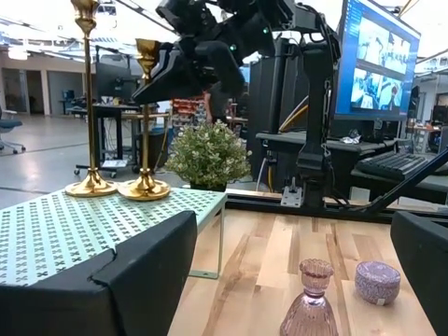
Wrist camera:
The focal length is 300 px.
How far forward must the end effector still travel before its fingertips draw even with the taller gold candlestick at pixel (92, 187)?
About 8.4 in.
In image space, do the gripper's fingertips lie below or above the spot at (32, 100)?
Below.
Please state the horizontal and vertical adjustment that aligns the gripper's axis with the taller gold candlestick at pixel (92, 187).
Left 8.2 in and down 3.0 in.
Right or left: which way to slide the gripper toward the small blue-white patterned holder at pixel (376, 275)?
Right.
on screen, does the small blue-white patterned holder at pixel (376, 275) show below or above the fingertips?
Below.
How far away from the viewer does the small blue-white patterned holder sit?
About 16.3 in.
